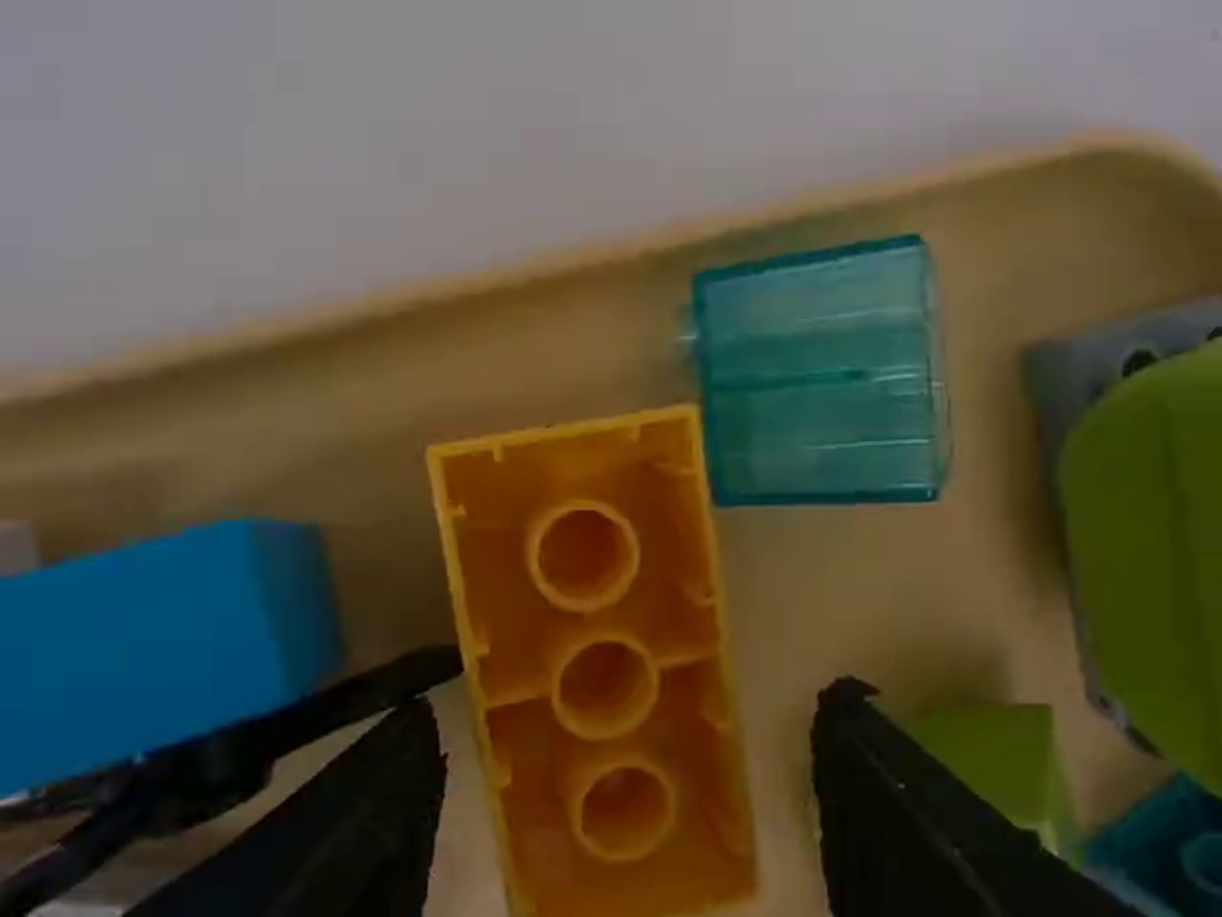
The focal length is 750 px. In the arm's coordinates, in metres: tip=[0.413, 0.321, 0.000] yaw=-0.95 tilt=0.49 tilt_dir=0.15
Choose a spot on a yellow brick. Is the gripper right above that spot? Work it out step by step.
Yellow brick: at (606, 660)
Spot straight below the gripper: (631, 736)
Gap right in the picture ≈ -0.003 m
Gap up in the picture ≈ 0.012 m
Picture right, in the arm's axes = (cos(yaw), sin(yaw)) = (cos(-0.95), sin(-0.95)) = (0.582, -0.813)
Picture up, in the arm's axes = (-sin(yaw), cos(yaw)) = (0.813, 0.582)
Move = gap right · picture right + gap up · picture up = -0.003 · (0.582, -0.813) + 0.012 · (0.813, 0.582) = (0.008, 0.009) m
Goal = tip + move = (0.413, 0.321) + (0.008, 0.009) = (0.421, 0.330) m
Distance to move = √(0.008² + 0.009²) = 0.012 m
Lined up (within 0.02 m)? 0.012 < 0.02, so yes
